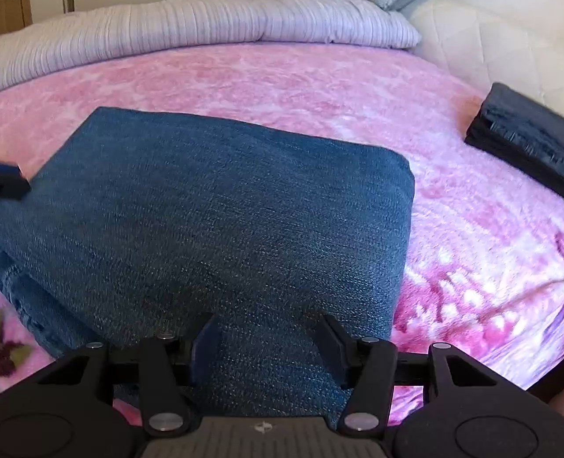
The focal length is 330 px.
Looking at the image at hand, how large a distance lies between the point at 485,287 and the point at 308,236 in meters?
0.147

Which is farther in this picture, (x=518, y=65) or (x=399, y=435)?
(x=518, y=65)

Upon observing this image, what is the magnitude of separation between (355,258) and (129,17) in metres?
0.904

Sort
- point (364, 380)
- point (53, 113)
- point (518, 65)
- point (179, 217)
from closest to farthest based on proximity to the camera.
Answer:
point (364, 380), point (179, 217), point (53, 113), point (518, 65)

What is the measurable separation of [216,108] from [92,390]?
1.589 ft

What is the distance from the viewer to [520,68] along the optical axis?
608 millimetres

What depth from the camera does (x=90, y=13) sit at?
0.702 meters

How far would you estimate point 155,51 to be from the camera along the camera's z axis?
74.5 cm

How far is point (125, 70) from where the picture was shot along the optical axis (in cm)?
61.6

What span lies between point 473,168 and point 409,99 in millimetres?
280

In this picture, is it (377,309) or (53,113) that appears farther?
(53,113)

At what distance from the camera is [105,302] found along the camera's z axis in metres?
0.149

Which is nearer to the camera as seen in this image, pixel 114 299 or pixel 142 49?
pixel 114 299

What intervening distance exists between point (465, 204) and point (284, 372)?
0.886 feet

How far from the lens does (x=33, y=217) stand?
201mm

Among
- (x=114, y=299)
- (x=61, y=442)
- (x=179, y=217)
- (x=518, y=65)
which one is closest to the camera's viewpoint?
(x=61, y=442)

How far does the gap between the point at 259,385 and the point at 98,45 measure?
36.36 inches

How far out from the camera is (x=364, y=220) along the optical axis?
0.226 m

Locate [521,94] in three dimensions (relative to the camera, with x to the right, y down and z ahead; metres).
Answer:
(0.448, -0.260, 0.455)

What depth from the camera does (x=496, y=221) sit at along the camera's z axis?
288mm

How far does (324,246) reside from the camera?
0.661 ft

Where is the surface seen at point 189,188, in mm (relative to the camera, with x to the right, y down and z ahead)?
(-68, -31, 234)

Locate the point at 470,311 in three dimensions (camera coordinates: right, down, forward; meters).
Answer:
(0.134, 0.056, 0.200)
